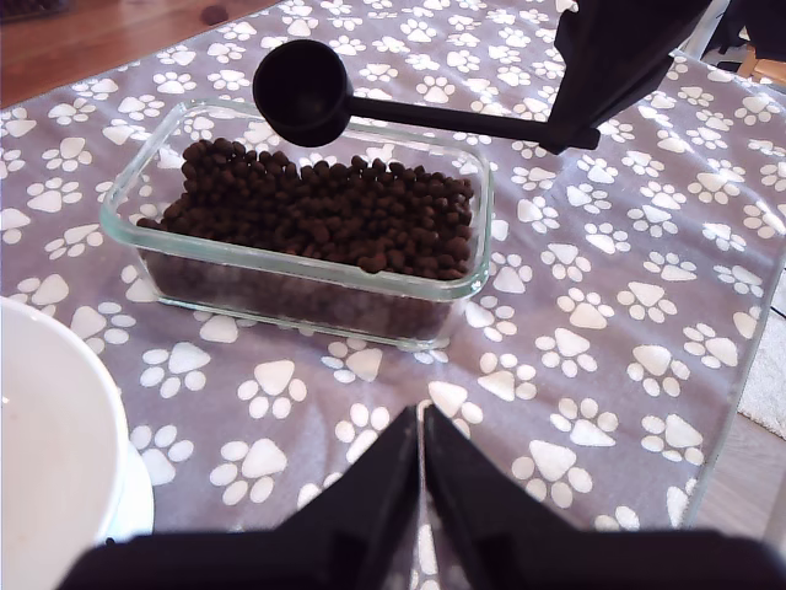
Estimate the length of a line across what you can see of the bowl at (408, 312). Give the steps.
True size ≈ 18.3 cm
Opposite edges: (113, 185), (487, 255)
Size in pixels = √((487 − 113)² + (255 − 185)²) = 380 px
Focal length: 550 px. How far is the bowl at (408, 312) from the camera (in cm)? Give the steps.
Distance from the camera = focal length × true size / size in pixels = 550 × 18.3 / 380 = 26.5 cm
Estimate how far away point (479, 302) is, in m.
0.327
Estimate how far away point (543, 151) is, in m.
0.435
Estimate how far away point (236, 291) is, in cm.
28.0
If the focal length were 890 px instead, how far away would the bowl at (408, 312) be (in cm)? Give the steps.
Distance from the camera = focal length × true size / size in pixels = 890 × 18.3 / 380 = 42.9 cm
